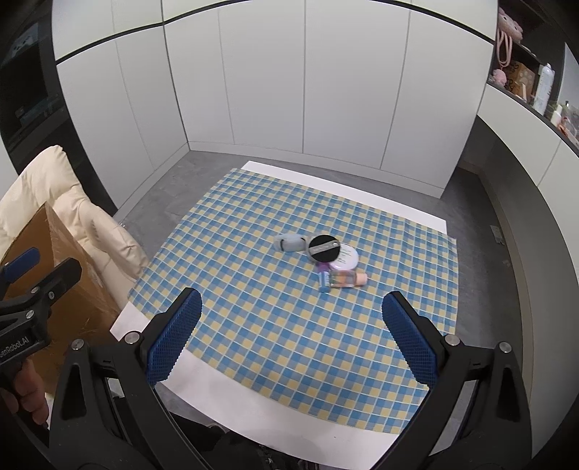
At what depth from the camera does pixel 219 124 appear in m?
1.295

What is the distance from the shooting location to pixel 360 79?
849 millimetres

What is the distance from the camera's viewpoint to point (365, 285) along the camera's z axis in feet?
1.168

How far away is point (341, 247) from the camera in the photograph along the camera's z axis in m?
0.386

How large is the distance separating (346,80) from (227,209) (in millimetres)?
877

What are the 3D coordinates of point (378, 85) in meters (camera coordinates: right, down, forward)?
(0.417, -0.674, 0.841)

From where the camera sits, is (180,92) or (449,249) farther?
(180,92)

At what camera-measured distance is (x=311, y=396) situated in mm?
242

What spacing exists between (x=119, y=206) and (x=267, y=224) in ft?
3.740

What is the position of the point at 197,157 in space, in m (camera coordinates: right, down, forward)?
(-0.667, -0.498, 1.446)

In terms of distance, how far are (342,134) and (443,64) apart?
26.96 inches

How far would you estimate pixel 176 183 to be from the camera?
1276mm

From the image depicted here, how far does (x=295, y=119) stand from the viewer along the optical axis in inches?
44.41

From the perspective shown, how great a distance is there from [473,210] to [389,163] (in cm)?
70.3

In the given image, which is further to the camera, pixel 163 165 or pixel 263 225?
pixel 163 165

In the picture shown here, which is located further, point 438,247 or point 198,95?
point 198,95

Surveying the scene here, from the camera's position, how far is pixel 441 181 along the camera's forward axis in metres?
1.084

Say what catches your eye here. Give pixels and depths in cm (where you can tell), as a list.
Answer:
- blue tube (322, 280): 34.4 cm
- shelf (529, 59)
- white jar (348, 258): 37.2 cm
- grey-blue case (289, 242): 37.9 cm
- peach bottle (349, 279): 34.4 cm
- black round compact (324, 247): 36.9 cm
